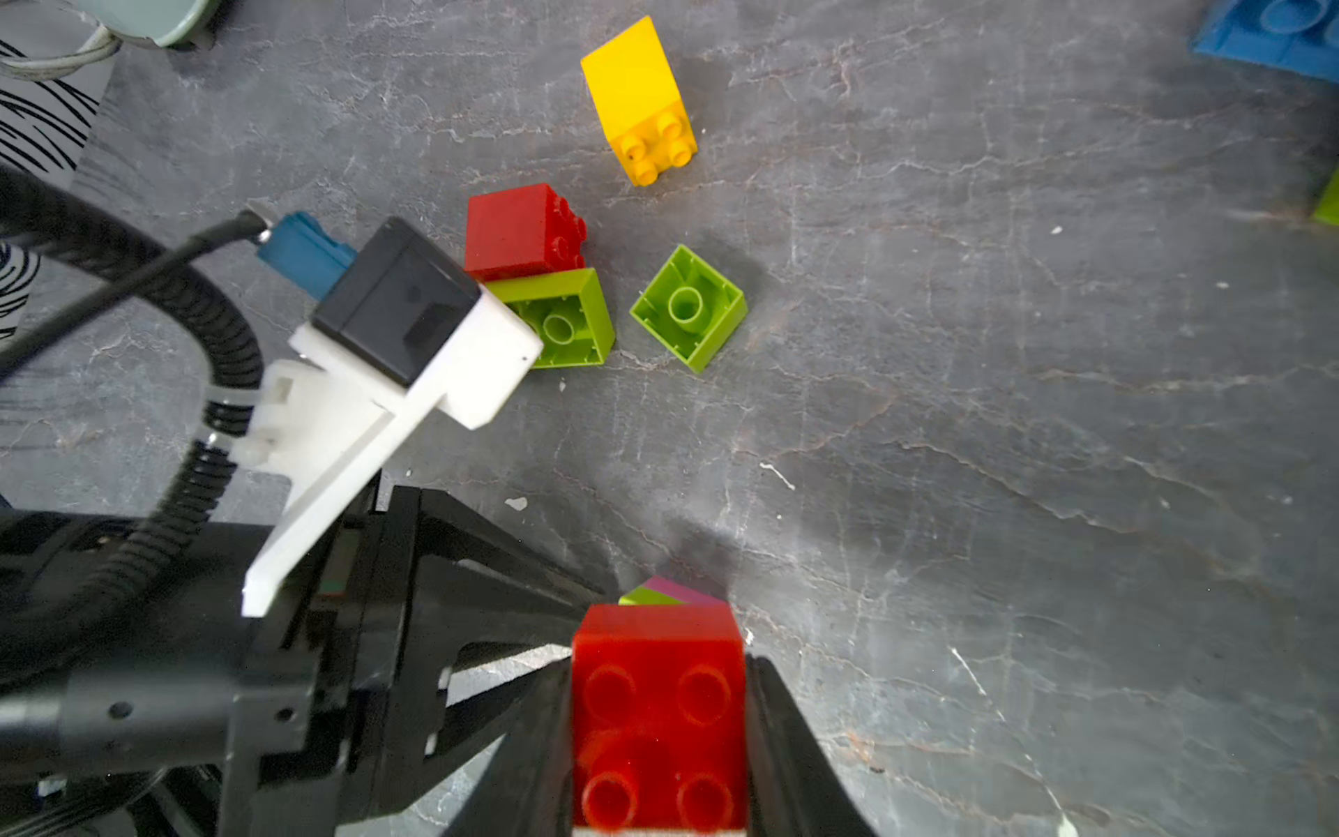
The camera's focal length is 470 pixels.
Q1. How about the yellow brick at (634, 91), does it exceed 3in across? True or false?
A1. False.

